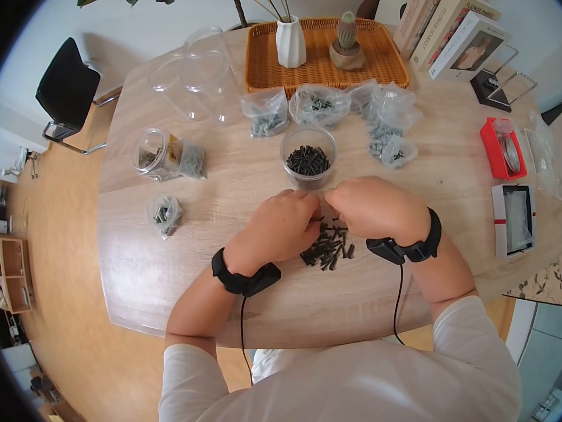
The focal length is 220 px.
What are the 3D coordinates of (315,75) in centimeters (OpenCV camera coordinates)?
(6.9, -29.3, 39.5)

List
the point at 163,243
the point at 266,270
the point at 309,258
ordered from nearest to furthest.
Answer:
the point at 266,270
the point at 309,258
the point at 163,243

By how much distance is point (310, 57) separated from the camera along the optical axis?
0.40 meters

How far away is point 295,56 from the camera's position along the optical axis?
14.06 inches

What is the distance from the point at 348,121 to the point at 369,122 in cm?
4.2

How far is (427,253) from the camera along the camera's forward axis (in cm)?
21.7

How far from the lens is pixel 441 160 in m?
0.35

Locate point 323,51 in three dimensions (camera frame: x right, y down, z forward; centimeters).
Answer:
(9.1, -37.3, 39.5)

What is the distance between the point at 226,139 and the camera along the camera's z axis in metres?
0.41

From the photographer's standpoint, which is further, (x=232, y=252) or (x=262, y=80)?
(x=262, y=80)

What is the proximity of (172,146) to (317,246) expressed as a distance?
32.6 cm

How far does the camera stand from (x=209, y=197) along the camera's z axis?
402mm

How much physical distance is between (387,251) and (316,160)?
0.20 metres

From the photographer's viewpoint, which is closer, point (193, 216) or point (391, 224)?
point (391, 224)

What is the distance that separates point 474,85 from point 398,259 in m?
0.56

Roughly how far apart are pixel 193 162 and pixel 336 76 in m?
0.35

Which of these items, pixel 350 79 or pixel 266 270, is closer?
pixel 266 270

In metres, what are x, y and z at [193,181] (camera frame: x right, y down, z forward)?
(-0.179, -0.059, 0.411)

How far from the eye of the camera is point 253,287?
322 mm

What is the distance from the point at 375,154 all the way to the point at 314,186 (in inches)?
5.24

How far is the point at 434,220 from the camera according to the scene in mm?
222

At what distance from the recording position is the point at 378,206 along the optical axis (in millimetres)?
235

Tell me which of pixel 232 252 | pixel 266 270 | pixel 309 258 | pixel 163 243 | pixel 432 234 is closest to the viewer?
pixel 432 234
